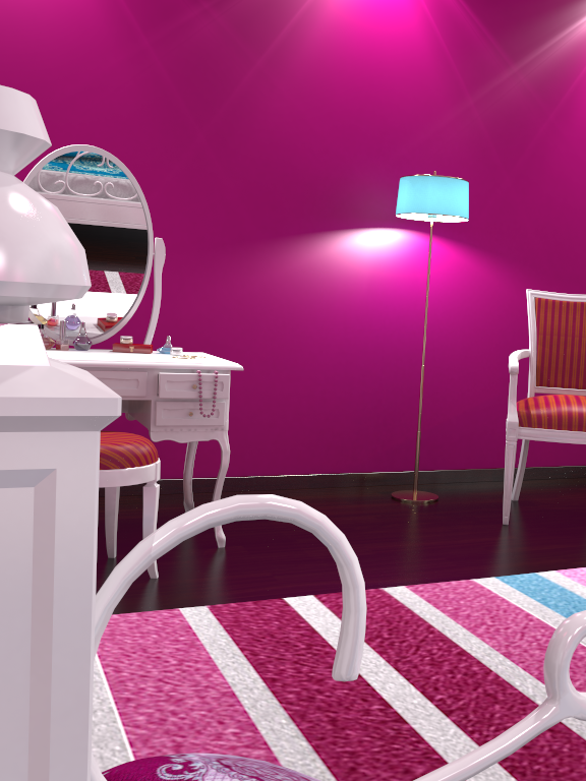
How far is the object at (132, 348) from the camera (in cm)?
302.7
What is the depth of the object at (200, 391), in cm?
275.9
